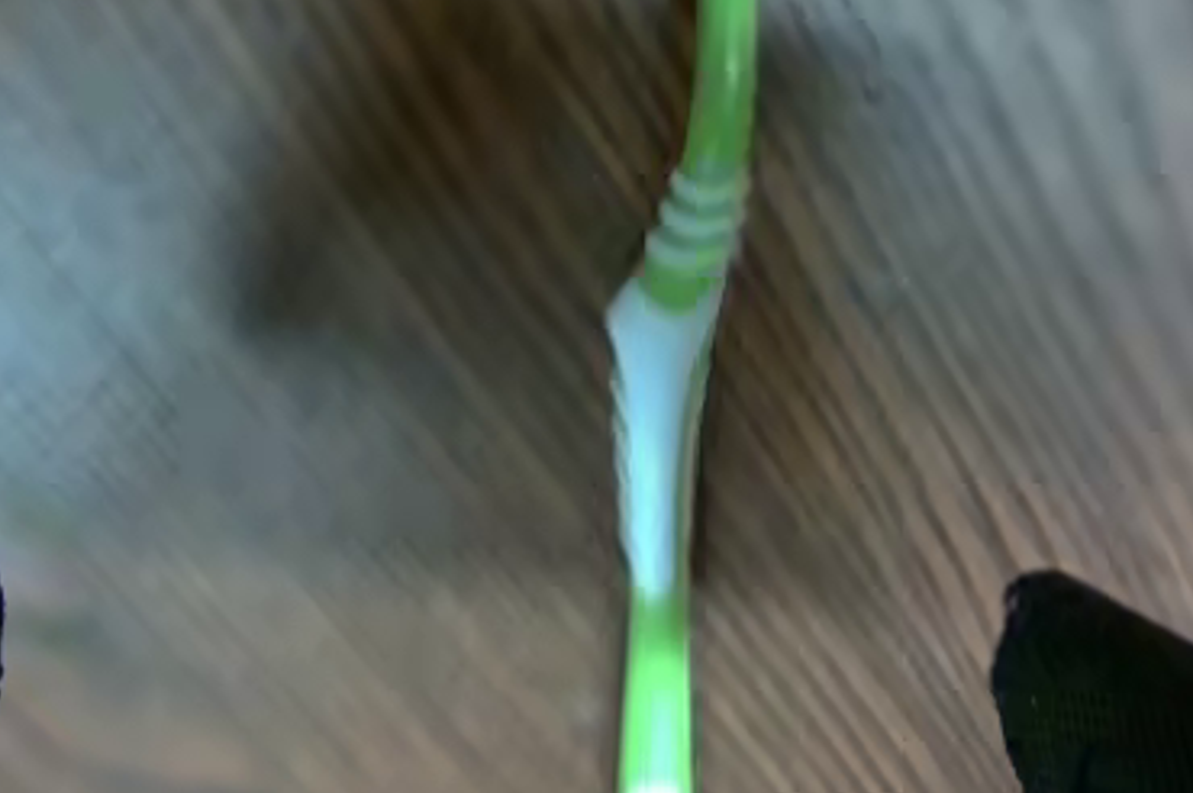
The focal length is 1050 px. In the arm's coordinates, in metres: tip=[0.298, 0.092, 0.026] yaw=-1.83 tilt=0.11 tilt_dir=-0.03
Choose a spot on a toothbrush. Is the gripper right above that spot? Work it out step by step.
Toothbrush: at (665, 304)
Going straight down, the gripper lands at: (493, 432)
Error right in the image ≈ 0.018 m
Error up in the image ≈ 0.021 m
Image right, in the arm's axes = (cos(yaw), sin(yaw)) = (cos(-1.83), sin(-1.83)) = (-0.256, -0.967)
Image up, in the arm's axes = (-sin(yaw), cos(yaw)) = (0.967, -0.256)
Move = error right × image right + error up × image up = 0.018 × (-0.256, -0.967) + 0.021 × (0.967, -0.256) = (0.016, -0.023) m
Goal = tip + move = (0.298, 0.092) + (0.016, -0.023) = (0.314, 0.069) m
Distance to move = √(0.016² + (-0.023)²) = 0.028 m
Lined up (within 0.02 m)? 0.028 ≥ 0.02, so no
